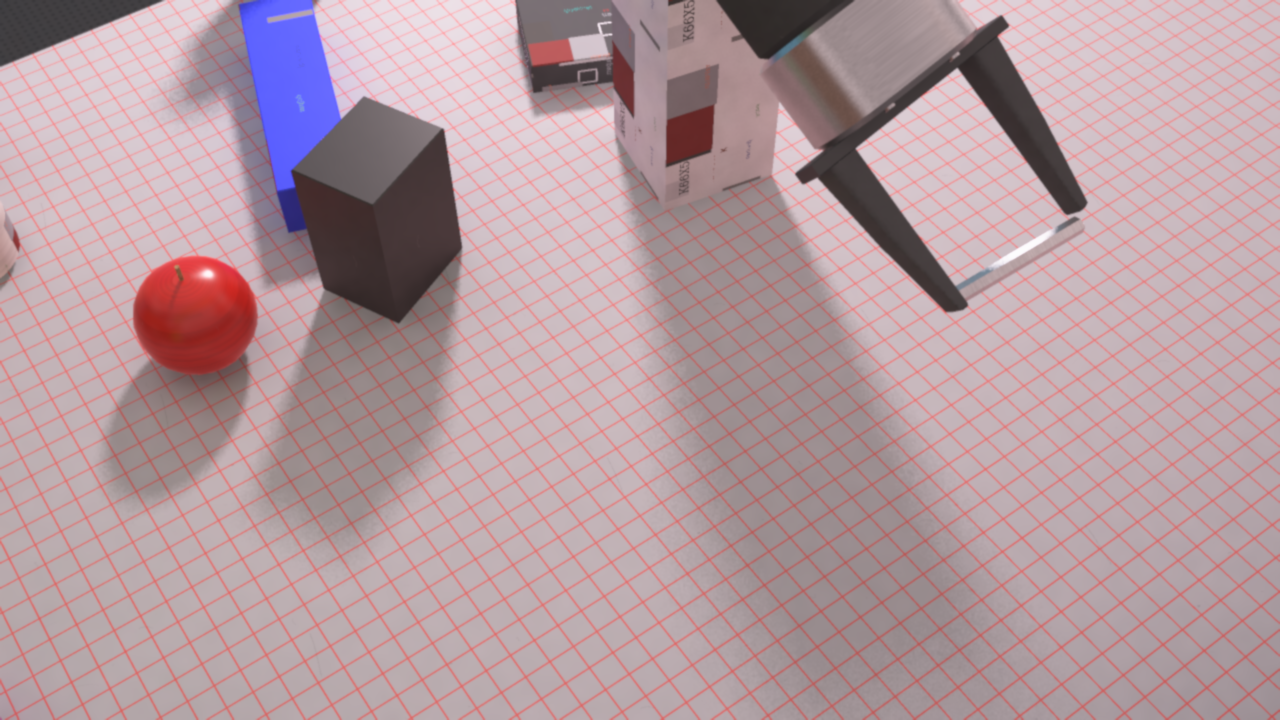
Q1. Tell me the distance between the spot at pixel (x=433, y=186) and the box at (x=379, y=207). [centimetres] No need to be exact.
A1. 5

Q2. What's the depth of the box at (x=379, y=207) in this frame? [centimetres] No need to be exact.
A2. 75

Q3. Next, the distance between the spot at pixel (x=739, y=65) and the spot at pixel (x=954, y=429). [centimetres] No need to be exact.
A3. 23

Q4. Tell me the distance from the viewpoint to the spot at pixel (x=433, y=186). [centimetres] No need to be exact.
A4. 80

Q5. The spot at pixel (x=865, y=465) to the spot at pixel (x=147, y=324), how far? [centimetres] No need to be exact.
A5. 39

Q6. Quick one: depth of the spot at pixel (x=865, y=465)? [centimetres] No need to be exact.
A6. 77

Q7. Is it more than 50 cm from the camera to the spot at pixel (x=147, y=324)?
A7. Yes.

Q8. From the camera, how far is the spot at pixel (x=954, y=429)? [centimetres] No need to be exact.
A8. 78

